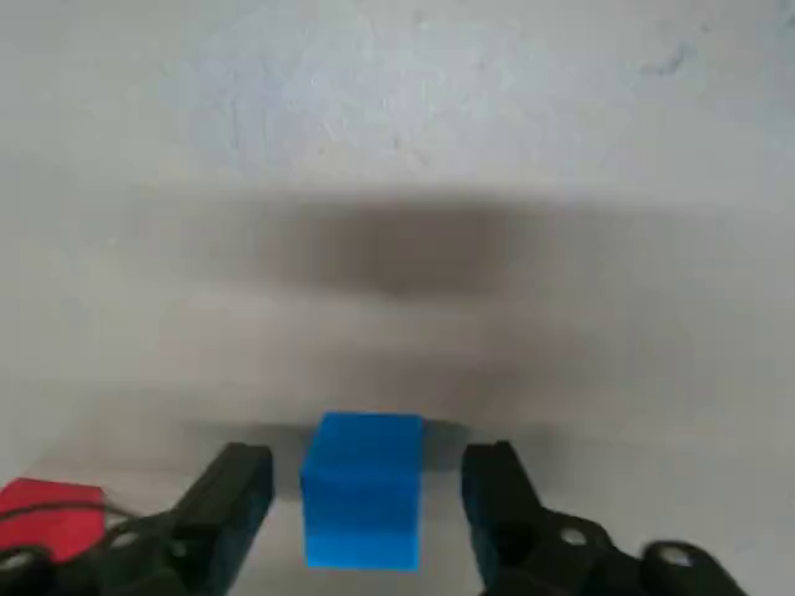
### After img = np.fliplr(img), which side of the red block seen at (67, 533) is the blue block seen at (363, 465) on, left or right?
left

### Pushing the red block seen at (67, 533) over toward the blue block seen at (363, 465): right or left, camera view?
right

